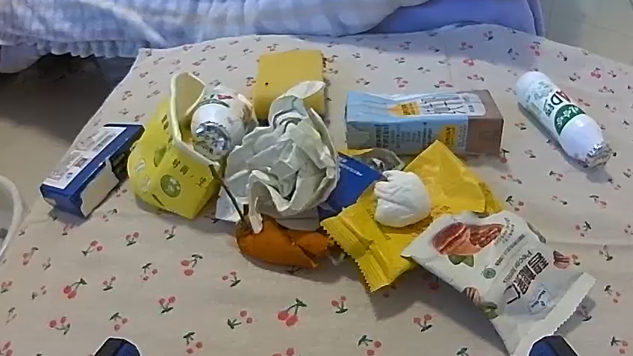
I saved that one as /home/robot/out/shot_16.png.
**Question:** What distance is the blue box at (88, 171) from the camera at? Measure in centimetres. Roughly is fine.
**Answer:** About 32 cm.

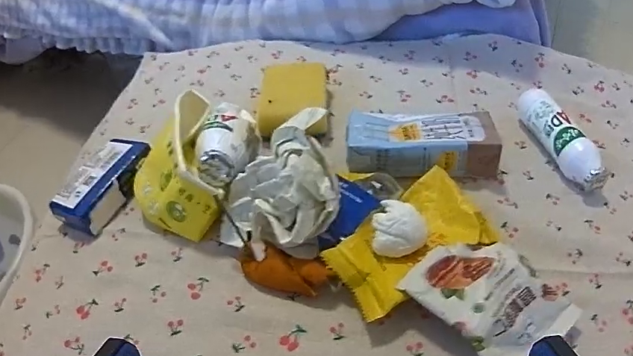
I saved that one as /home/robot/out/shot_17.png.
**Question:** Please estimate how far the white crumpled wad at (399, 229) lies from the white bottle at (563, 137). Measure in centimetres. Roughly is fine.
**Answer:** Just about 18 cm.

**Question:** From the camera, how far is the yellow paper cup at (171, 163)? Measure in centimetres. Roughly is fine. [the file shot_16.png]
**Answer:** The camera is 29 cm from the yellow paper cup at (171, 163).

